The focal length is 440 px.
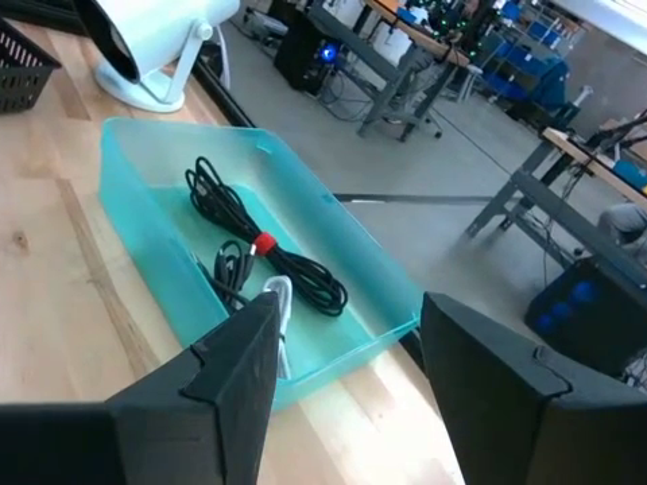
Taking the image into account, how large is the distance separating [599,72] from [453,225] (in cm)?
296.6

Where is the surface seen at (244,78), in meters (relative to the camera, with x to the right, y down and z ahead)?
(-0.539, -1.121, 2.988)

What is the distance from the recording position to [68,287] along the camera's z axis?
0.287 metres

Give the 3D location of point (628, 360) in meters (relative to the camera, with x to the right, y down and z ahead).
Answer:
(1.472, 0.569, 2.125)

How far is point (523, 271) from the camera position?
301.2 centimetres

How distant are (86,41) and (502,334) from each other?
25.00 inches

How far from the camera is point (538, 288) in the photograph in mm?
2933

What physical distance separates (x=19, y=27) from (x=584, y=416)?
640mm

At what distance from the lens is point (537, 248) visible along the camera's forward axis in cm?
346.7

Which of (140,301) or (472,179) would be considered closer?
(140,301)

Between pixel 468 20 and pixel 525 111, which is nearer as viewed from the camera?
pixel 468 20

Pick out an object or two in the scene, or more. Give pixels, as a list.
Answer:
- thin black cable [279,264]
- silvery-white cord [285,299]

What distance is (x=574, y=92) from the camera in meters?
4.661

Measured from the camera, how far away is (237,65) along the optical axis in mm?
3109

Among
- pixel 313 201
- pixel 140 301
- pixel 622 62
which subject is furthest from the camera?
pixel 622 62

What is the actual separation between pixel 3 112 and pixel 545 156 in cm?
282.2

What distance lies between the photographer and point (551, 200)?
8.522 feet

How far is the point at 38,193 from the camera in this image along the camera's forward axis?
13.11 inches
